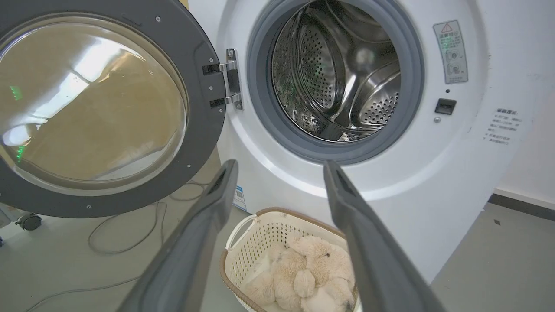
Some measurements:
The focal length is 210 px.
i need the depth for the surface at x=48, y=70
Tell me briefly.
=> Approximately 0.284m.
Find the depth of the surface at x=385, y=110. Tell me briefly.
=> Depth: 0.689m.
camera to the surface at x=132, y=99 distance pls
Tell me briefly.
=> About 0.349m from the camera.
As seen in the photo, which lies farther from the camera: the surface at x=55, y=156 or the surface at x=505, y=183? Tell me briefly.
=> The surface at x=505, y=183, I'd say.
